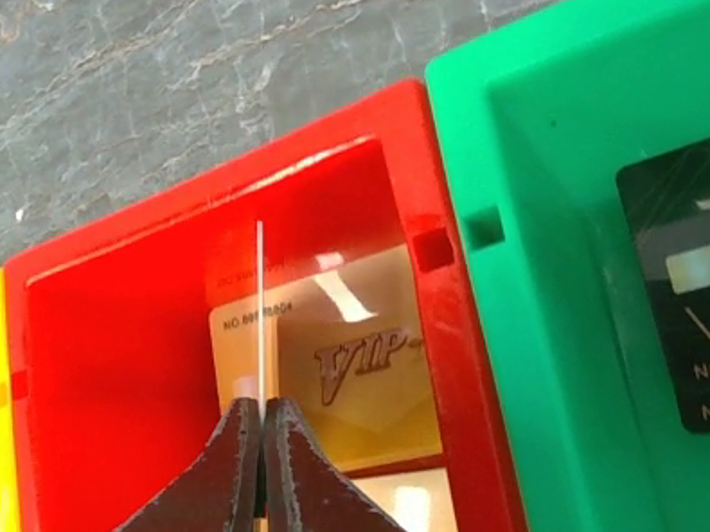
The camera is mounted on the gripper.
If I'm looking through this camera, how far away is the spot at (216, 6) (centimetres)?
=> Approx. 28.7 centimetres
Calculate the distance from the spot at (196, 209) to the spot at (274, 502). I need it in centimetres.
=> Approx. 10.1 centimetres
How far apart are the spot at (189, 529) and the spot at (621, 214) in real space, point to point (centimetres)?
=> Approx. 14.9 centimetres
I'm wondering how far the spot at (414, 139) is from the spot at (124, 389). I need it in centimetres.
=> Approx. 11.1 centimetres
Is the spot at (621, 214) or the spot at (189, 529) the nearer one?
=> The spot at (189, 529)
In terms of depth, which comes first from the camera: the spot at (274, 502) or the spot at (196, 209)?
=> The spot at (274, 502)
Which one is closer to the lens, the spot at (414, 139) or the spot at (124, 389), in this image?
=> The spot at (414, 139)
